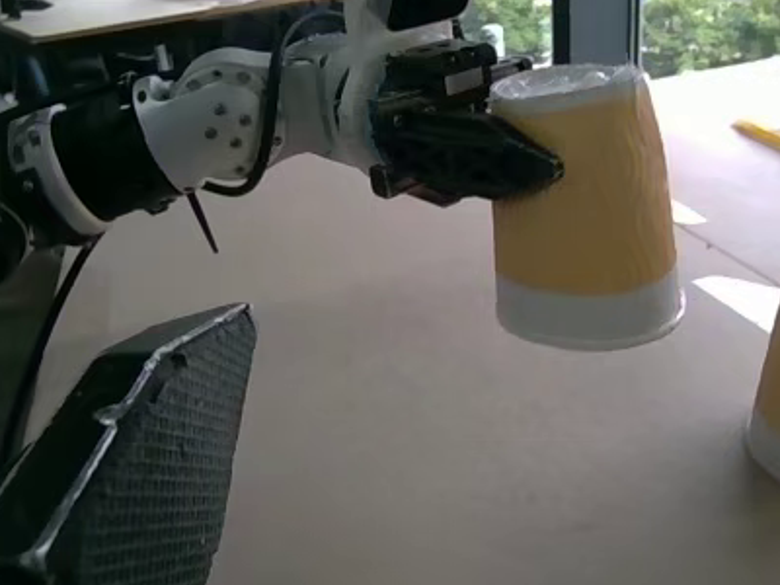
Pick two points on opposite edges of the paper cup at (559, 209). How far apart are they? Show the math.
Actual size ≈ 6.7 cm
Opposite edges: (495, 212), (670, 204)
Apparent size = sqrt((670 - 495)^2 + (212 - 204)^2) = 175 px
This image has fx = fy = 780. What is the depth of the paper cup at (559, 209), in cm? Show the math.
Distance from the camera = focal length * actual size / apparent size = 780 * 6.7 / 175 = 29.9 cm
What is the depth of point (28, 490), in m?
0.06
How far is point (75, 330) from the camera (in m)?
0.42
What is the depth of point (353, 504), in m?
0.30
